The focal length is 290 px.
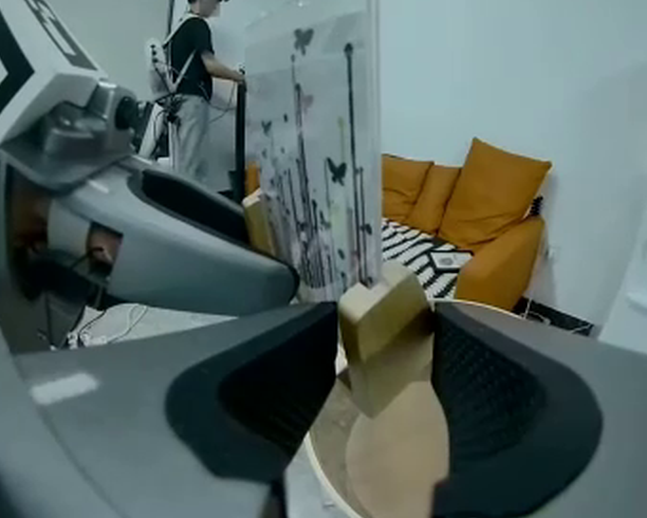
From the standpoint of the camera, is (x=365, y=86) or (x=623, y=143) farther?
(x=623, y=143)

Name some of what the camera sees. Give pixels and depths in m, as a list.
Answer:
- panel [315,129]: 0.088 m
- person [196,73]: 1.575 m

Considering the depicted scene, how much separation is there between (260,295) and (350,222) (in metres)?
0.054

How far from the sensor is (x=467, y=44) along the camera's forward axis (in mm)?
952

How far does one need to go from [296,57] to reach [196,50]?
80.40 inches

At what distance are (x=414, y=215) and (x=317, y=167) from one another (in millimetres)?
1279

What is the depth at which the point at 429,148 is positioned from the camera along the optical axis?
4.396ft

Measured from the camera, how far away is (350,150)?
0.078 meters

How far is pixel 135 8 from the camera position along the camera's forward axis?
1.627 m

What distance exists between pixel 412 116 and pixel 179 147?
5.010 ft

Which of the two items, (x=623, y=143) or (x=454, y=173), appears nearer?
(x=623, y=143)

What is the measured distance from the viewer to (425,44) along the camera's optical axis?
1.123m

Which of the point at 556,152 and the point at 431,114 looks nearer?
the point at 556,152

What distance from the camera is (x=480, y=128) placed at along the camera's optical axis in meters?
1.071

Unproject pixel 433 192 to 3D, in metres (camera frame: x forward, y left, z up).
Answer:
(1.228, -0.503, 0.289)

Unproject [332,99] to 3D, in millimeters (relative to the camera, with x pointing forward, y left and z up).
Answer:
(75, -1, 46)

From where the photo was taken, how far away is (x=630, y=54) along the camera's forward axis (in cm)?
45.8

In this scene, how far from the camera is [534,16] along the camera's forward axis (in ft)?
2.184
